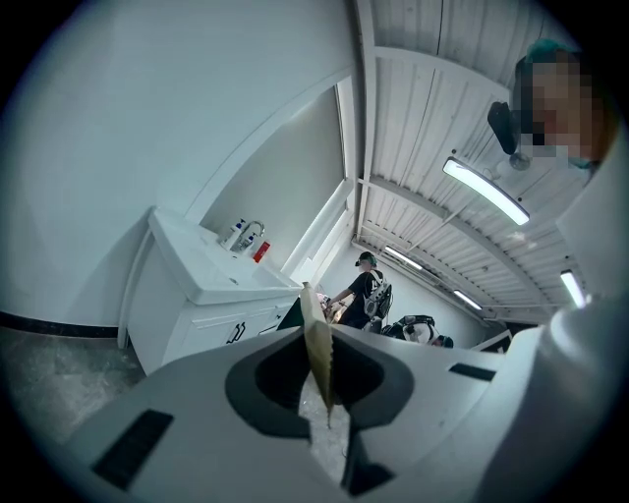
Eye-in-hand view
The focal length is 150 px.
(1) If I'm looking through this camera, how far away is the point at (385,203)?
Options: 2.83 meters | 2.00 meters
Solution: 2.83 meters
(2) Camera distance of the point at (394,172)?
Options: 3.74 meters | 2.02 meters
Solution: 2.02 meters
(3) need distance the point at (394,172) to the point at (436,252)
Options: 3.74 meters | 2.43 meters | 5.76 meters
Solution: 2.43 meters
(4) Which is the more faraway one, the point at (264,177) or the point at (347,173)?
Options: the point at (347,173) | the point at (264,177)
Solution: the point at (347,173)
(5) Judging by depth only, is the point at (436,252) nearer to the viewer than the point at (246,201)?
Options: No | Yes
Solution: No
